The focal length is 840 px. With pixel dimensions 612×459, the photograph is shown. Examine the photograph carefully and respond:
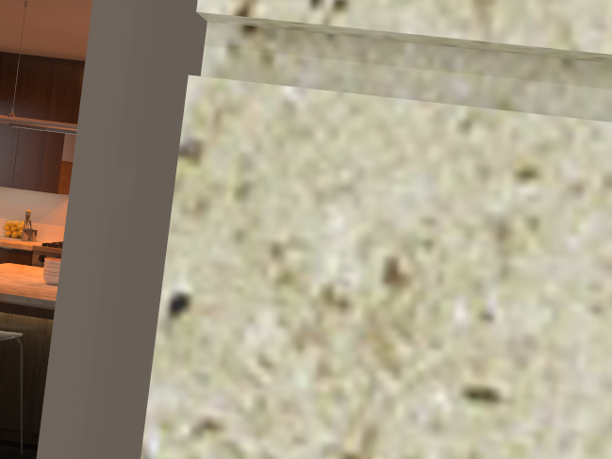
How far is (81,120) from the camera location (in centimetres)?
34

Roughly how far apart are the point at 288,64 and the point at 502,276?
0.30 ft

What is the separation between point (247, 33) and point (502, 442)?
15 centimetres

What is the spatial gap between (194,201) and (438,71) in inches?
3.3

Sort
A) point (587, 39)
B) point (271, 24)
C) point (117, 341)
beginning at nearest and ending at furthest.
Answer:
point (587, 39), point (271, 24), point (117, 341)

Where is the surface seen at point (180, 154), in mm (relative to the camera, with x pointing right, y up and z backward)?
(-38, 23, -252)

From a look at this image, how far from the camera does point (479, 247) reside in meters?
0.24

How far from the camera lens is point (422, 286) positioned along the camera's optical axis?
0.79 ft

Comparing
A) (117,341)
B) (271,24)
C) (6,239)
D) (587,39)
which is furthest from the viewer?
(6,239)

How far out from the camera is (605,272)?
0.77 ft

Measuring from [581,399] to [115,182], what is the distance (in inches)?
7.7

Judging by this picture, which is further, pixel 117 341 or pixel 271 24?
pixel 117 341

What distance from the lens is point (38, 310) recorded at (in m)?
4.48

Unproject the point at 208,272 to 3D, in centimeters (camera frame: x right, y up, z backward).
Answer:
(-3, -1, -25)

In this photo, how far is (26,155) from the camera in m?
7.63

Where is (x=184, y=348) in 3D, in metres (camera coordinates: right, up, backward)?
(-0.04, -0.04, -0.25)

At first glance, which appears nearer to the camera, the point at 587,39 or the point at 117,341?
the point at 587,39

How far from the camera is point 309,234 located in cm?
25

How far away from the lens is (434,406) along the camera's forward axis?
0.24 meters

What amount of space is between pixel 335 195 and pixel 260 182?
0.02 m

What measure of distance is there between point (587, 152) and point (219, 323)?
12cm

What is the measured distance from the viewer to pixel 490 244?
0.78ft

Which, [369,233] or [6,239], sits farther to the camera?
[6,239]
